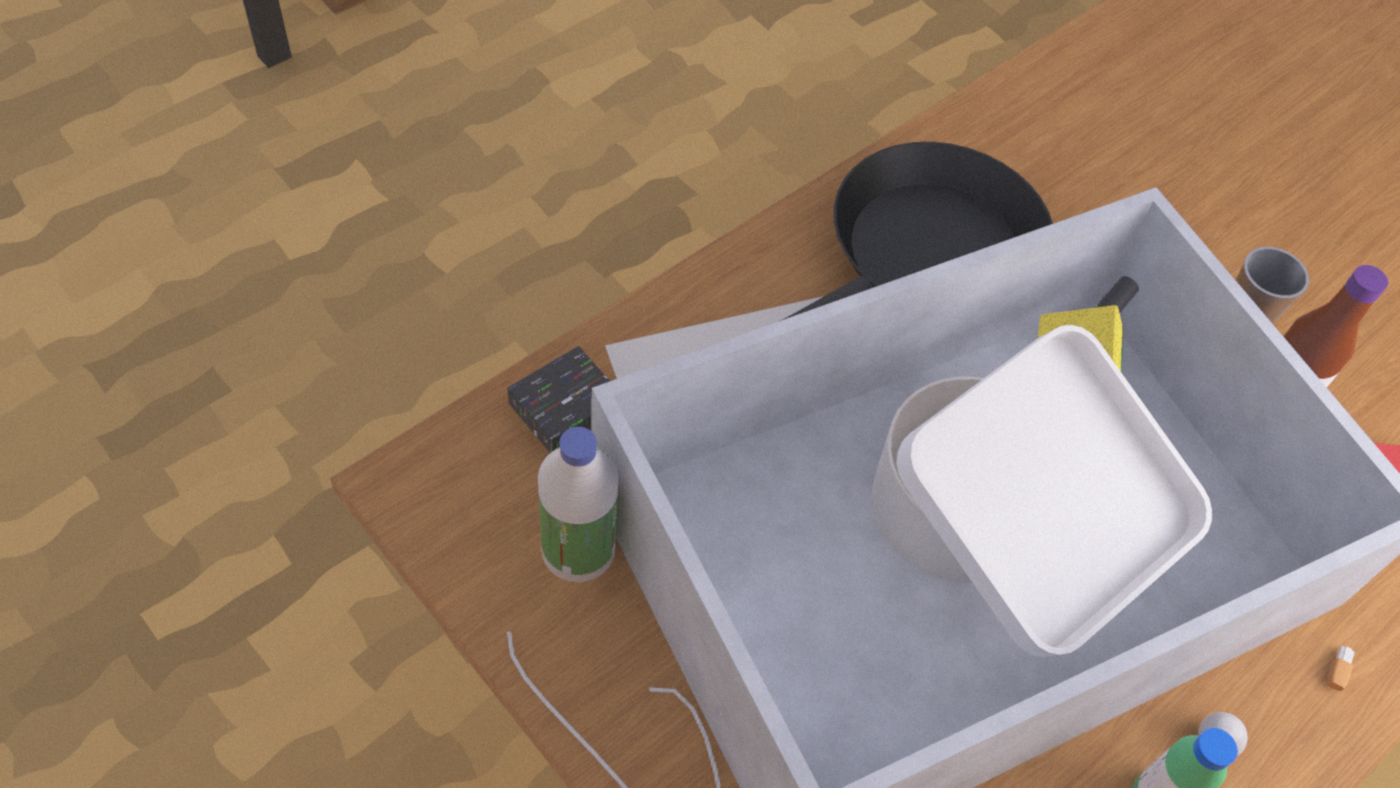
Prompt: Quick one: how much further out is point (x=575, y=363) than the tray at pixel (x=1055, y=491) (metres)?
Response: 0.17 meters

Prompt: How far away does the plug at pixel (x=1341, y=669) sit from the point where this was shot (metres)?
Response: 1.22 meters

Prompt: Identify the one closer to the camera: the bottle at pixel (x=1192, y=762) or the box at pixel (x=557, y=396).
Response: the bottle

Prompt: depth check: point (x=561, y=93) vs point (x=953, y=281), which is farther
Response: point (x=561, y=93)

